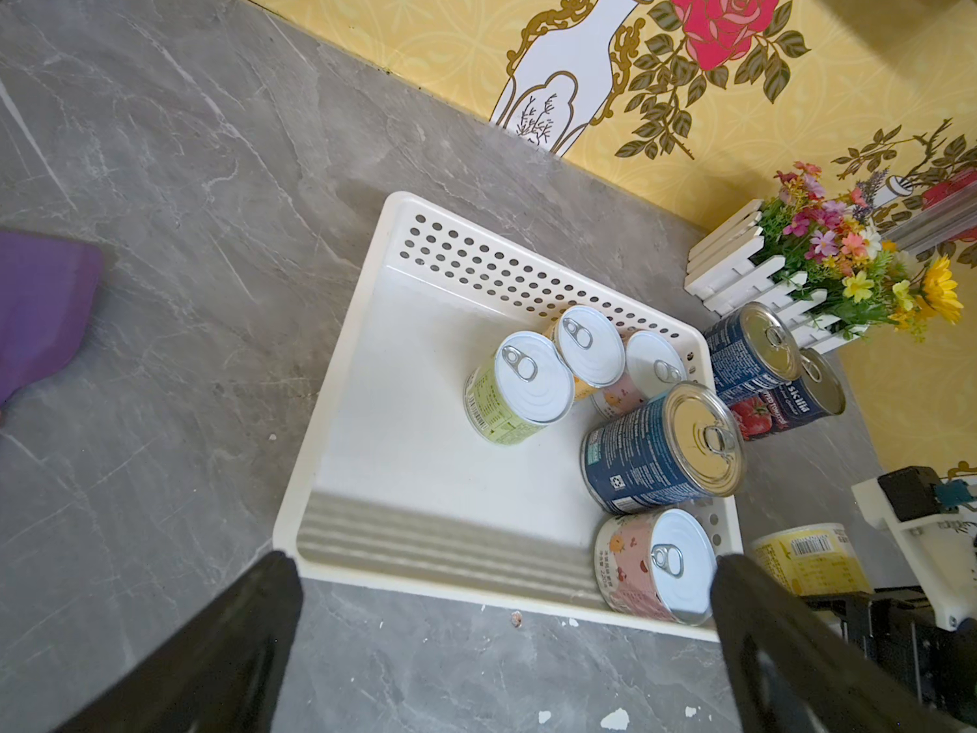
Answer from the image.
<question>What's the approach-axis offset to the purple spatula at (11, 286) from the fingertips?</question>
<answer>7.3 in more.</answer>
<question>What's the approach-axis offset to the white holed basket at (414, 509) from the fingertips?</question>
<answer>6.9 in more.</answer>
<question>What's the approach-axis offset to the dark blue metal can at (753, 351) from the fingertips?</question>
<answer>12.5 in more.</answer>
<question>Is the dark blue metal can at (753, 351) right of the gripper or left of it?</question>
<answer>It's right for the dark blue metal can at (753, 351).</answer>
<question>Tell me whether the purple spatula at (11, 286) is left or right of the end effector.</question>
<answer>Left, I think.</answer>
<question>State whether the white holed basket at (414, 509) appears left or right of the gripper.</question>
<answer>Left.</answer>
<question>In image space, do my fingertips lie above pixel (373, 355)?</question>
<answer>No.</answer>
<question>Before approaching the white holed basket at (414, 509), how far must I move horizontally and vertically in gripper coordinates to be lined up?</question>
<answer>To line the gripper up with the white holed basket at (414, 509) in its own frame, it should move 2.5 in left and 6.8 in down.</answer>
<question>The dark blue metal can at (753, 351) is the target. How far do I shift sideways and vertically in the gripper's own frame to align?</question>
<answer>To line the gripper up with the dark blue metal can at (753, 351) in its own frame, it should move 10.0 in right and 5.0 in down.</answer>
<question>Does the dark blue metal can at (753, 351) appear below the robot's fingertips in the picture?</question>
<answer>No.</answer>
